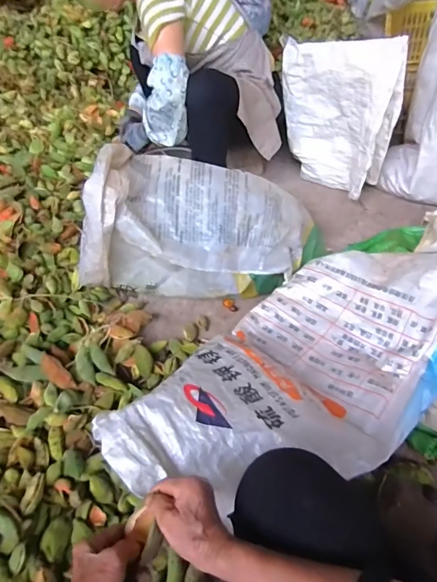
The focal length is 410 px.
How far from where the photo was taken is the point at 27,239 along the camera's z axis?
4.411ft

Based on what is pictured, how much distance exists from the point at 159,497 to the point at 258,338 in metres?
0.557

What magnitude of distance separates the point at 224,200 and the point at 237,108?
372mm

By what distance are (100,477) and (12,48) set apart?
226.0 cm

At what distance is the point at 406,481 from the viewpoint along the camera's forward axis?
0.767 metres

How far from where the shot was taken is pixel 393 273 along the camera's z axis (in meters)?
0.951

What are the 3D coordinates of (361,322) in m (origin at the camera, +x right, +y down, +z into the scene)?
(0.327, 0.073, 0.930)

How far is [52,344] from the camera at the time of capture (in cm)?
107.3

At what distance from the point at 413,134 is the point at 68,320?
50.10 inches

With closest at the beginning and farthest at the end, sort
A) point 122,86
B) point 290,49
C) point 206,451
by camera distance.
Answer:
point 206,451 < point 290,49 < point 122,86

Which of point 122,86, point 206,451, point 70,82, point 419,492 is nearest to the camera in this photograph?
point 206,451

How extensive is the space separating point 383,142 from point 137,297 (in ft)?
2.963

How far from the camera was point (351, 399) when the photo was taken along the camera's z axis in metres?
0.793

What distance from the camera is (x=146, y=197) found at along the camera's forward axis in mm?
1064

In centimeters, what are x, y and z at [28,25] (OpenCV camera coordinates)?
(-104.3, -145.2, 234.3)

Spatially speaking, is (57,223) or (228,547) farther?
(57,223)

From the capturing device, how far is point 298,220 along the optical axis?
43.26 inches

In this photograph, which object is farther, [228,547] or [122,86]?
[122,86]

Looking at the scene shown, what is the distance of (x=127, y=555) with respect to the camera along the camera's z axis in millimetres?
428

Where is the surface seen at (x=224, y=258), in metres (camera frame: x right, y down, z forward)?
(0.016, -0.083, 1.058)

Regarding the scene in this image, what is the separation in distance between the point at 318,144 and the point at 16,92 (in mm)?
1595

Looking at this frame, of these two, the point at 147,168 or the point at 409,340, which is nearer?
the point at 409,340

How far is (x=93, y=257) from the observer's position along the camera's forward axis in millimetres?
1040
